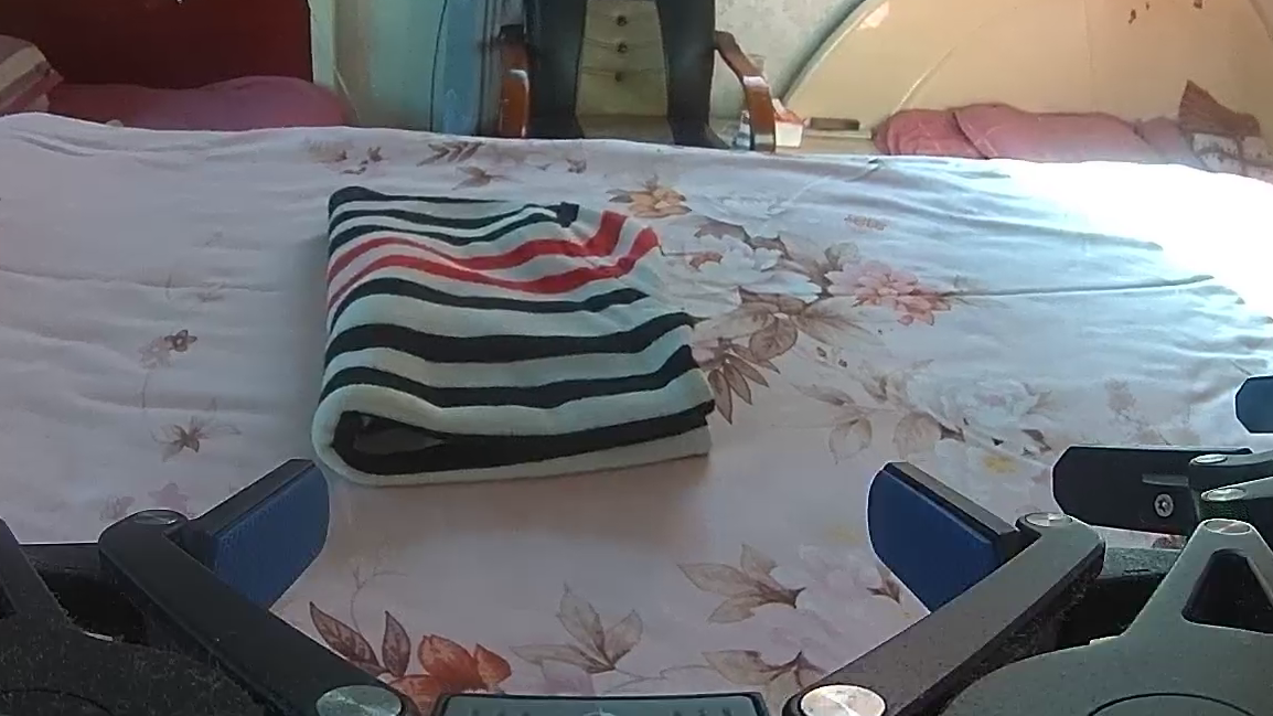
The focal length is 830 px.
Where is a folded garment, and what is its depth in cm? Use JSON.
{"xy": [509, 346], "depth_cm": 46.0}
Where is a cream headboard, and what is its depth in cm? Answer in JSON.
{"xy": [1066, 27], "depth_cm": 199.1}
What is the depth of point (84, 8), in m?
1.727
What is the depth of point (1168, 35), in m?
2.012
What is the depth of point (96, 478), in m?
0.384
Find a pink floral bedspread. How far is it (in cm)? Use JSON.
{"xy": [51, 302], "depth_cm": 51.3}
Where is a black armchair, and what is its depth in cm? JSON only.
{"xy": [619, 27], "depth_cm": 184.9}
